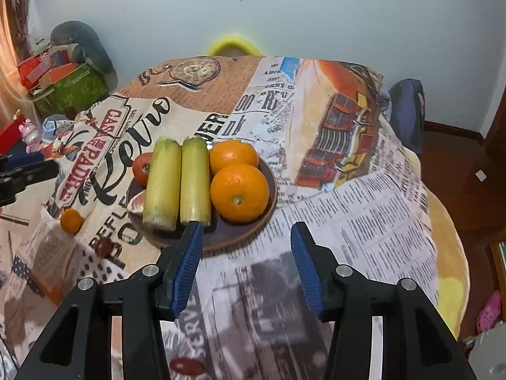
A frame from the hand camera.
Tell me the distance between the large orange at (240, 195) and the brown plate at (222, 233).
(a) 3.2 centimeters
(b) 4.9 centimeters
b
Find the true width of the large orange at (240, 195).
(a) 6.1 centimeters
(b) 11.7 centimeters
a
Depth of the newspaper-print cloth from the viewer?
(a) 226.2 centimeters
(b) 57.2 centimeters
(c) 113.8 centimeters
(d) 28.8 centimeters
d
